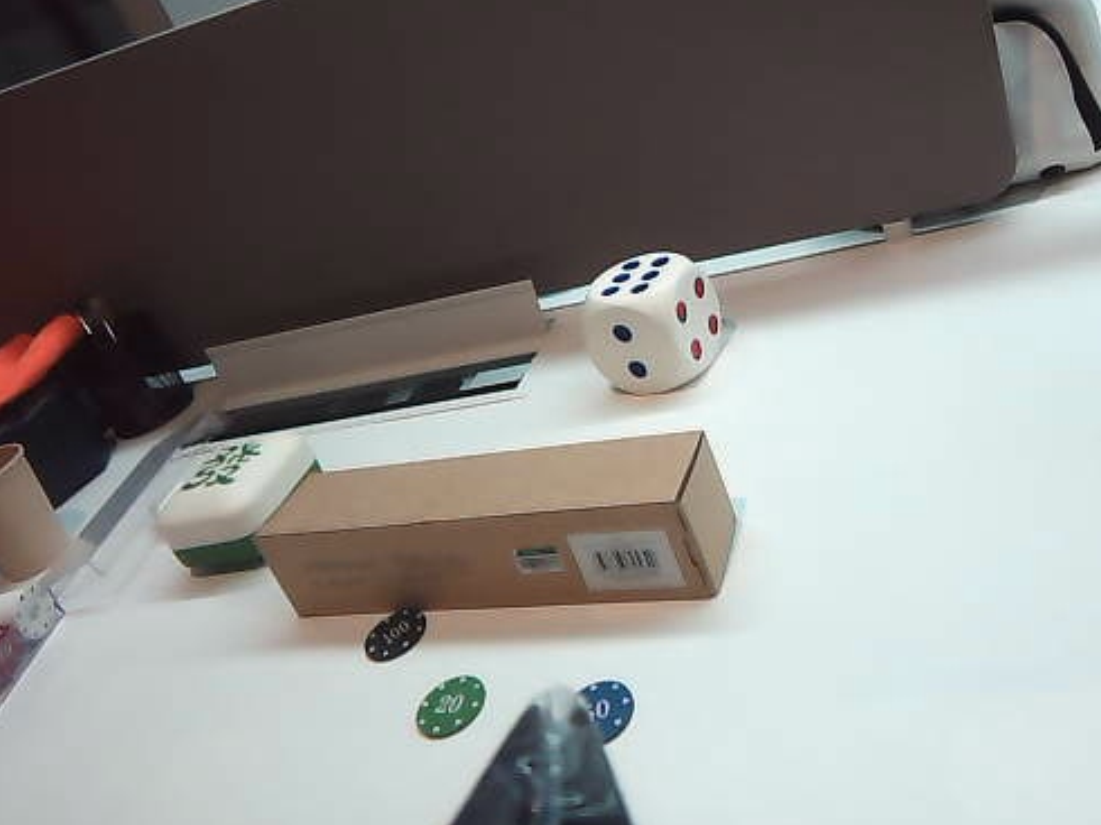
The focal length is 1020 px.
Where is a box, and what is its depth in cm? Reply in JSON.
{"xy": [617, 518], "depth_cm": 54.5}
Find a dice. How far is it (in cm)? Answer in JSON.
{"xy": [651, 310], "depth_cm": 72.6}
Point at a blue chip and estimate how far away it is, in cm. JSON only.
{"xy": [606, 698], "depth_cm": 51.4}
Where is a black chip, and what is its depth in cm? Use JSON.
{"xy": [398, 631], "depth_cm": 61.6}
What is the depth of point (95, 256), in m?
1.020
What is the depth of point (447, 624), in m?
0.609
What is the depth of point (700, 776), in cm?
45.7
